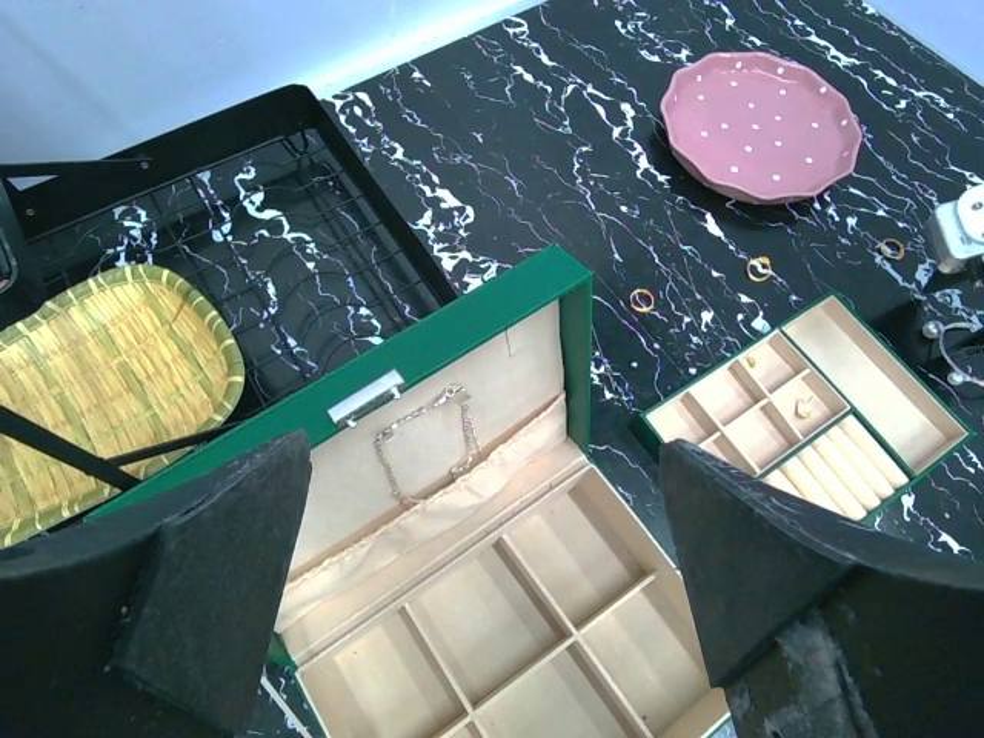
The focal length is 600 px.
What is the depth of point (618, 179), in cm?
58.2
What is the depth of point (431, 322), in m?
0.264
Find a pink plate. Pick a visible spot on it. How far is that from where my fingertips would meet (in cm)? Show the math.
Where the fingertips would meet: at (486, 452), depth ~ 14.9 cm
Pink plate: at (760, 129), depth ~ 60.2 cm
Ahead = object depth - fingertip depth = 60.2 - 14.9 = 45.3 cm
Right of the fingertips ~ 27.1 cm
Down from the fingertips ~ -26.7 cm
Straight-line distance = sqrt(ahead**2 + right**2 + down**2) = sqrt(45.3**2 + 27.1**2 + (-26.7)**2) = 59.2 cm
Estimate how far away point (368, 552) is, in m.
0.344
